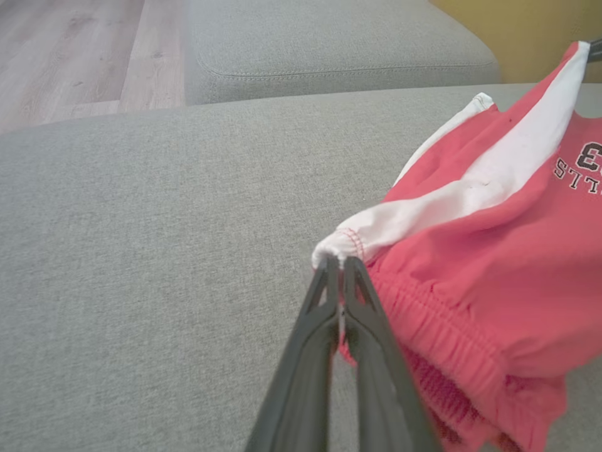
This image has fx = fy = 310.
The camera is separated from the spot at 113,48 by 1.335 metres.
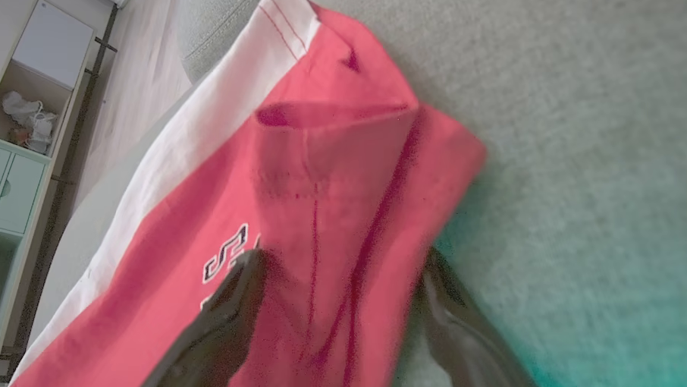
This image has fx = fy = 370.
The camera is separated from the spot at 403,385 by 0.085 metres.
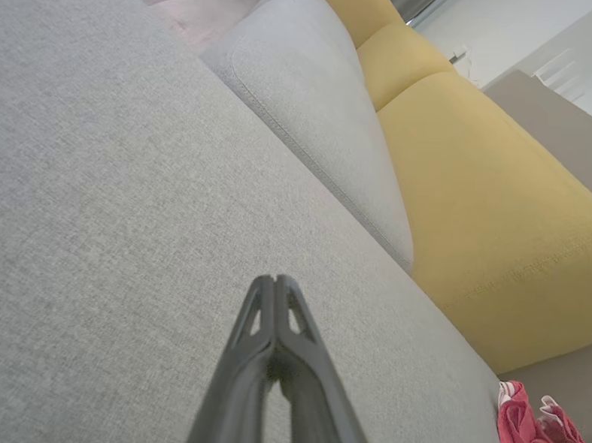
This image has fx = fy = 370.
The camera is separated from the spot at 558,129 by 1.324 metres.
